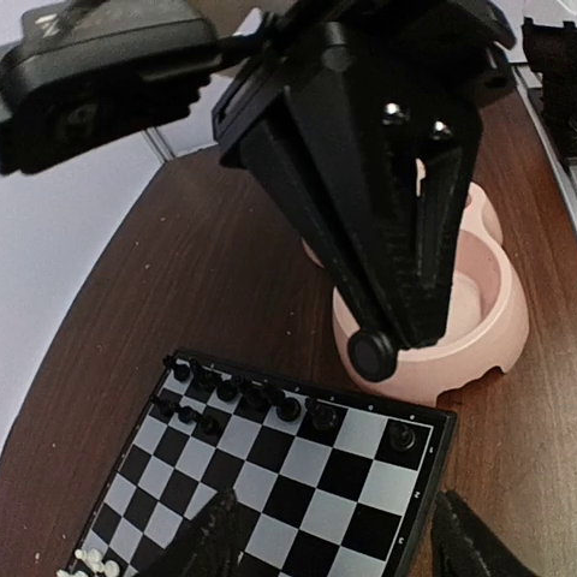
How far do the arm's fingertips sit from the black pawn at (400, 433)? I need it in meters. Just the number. 0.18
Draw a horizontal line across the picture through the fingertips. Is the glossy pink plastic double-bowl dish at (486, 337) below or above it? Above.
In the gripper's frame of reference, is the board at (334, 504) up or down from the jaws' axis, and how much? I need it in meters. 0.14 down
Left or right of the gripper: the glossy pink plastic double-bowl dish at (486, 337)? right
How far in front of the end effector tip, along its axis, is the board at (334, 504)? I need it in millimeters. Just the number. 106
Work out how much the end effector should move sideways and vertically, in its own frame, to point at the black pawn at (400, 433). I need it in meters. 0.04 to the right, 0.10 down
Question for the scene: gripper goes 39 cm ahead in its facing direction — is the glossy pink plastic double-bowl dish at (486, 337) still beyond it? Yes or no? No.
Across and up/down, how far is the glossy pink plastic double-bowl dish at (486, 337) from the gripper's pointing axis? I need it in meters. 0.10 to the right, 0.04 down
